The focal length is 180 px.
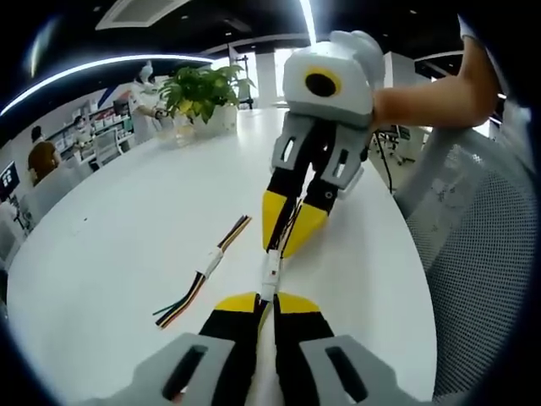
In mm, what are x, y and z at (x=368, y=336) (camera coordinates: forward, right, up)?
(98, 79, -98)

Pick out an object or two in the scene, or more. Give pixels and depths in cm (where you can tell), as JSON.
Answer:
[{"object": "mesh chair", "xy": [482, 254]}, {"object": "white round table", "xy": [127, 220], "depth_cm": 23.7}, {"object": "potted plant", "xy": [201, 95], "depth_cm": 51.3}]

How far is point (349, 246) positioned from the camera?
0.577 feet

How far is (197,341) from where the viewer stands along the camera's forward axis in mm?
54

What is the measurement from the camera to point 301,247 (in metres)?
0.18

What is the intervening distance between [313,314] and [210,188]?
0.871 feet

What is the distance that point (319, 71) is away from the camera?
0.09 metres

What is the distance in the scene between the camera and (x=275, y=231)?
14.7 cm

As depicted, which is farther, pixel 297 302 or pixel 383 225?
pixel 383 225

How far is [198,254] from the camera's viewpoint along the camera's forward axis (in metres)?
0.18

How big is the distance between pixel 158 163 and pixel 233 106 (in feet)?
1.17

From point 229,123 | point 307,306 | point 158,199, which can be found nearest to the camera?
point 307,306

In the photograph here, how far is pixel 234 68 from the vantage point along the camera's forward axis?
513mm

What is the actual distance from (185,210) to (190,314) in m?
0.16

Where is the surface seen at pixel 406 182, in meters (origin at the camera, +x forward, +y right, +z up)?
(0.233, 0.234, 0.049)

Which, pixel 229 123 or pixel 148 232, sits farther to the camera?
pixel 229 123

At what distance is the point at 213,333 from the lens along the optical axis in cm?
6.3

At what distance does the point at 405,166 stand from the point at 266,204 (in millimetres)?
3295
